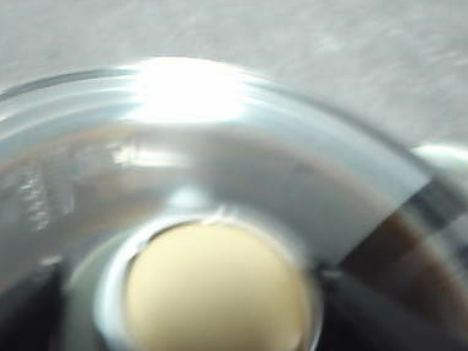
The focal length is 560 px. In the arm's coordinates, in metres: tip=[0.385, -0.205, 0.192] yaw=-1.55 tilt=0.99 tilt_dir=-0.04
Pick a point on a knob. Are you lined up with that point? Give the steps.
Knob: pixel (212, 304)
Going straight down, the gripper lands at: (185, 277)
Gap right in the image ≈ 0.005 m
Gap up in the image ≈ -0.013 m
Image right, in the arm's axes = (cos(yaw), sin(yaw)) = (cos(-1.55), sin(-1.55)) = (0.021, -1.000)
Image up, in the arm's axes = (-sin(yaw), cos(yaw)) = (1.000, 0.021)
Move = gap right × image right + gap up × image up = 0.005 × (0.021, -1.000) + (-0.013) × (1.000, 0.021) = (-0.013, -0.005) m
Goal = tip + move = (0.385, -0.205) + (-0.013, -0.005) = (0.372, -0.210) m
Distance to move = √((-0.013)² + (-0.005)²) = 0.014 m
Lined up (within 0.02 m)? 0.014 < 0.02, so yes
